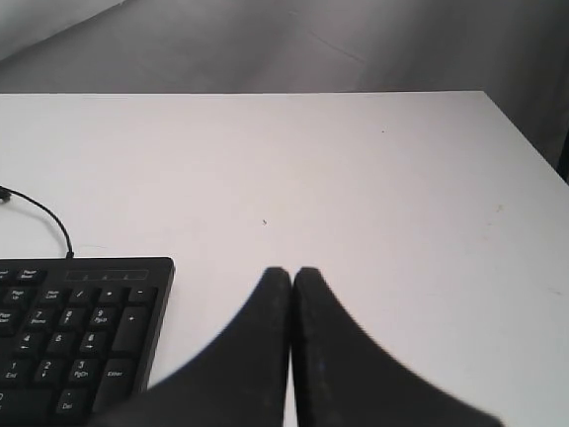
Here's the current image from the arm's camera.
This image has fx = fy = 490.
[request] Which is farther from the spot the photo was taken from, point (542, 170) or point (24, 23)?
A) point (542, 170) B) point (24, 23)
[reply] B
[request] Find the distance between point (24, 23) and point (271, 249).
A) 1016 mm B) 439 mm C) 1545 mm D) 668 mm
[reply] D
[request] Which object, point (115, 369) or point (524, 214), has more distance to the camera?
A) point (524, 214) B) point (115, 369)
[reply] A
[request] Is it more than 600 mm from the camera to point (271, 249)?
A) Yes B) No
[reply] B
